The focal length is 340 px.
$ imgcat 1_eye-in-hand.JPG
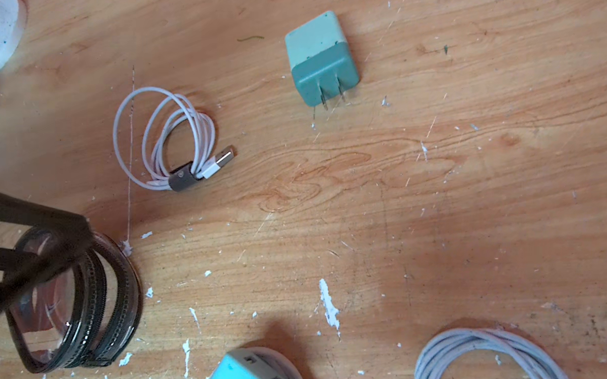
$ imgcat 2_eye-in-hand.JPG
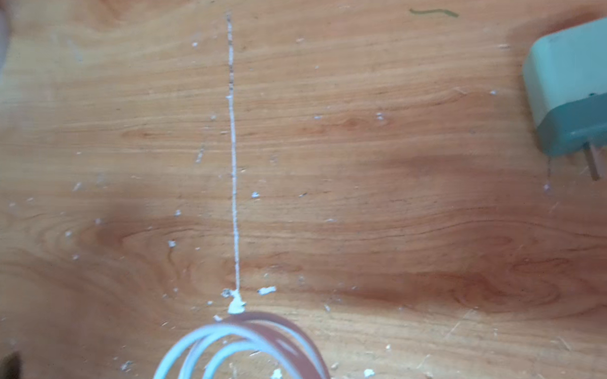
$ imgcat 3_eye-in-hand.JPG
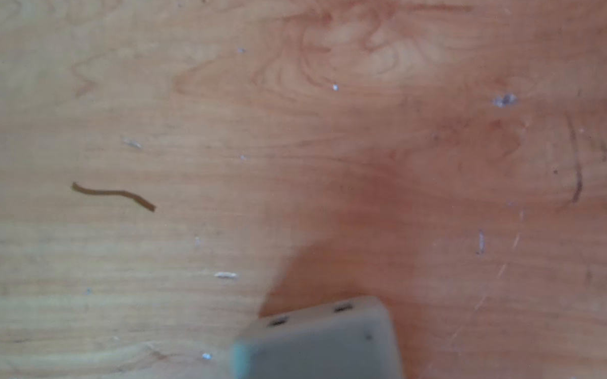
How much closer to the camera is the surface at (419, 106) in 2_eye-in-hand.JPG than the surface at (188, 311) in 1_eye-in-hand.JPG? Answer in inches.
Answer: 2.1 inches
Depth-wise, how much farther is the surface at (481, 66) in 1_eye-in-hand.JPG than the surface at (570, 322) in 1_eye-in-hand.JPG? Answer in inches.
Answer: Approximately 2.5 inches
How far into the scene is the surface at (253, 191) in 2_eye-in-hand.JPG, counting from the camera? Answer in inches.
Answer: Approximately 8.3 inches
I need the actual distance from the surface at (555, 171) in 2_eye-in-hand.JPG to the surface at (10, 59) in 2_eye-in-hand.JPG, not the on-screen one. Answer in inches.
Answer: Approximately 16.3 inches
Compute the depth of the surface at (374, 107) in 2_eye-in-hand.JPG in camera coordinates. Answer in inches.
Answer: Approximately 7.5 inches
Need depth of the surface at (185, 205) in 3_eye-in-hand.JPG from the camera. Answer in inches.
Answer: Approximately 4.4 inches
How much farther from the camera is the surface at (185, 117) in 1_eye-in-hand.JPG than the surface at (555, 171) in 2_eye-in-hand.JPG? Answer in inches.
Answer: 5.9 inches
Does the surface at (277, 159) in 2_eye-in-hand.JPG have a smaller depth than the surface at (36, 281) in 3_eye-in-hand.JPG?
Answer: No
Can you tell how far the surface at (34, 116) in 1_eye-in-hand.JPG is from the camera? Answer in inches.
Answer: Approximately 15.9 inches
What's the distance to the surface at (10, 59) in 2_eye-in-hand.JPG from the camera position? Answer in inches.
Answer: Approximately 12.7 inches
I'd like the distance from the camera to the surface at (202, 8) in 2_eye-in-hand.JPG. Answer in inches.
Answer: Approximately 10.0 inches
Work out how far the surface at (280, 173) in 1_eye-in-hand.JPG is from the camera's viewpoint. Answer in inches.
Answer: Approximately 9.6 inches
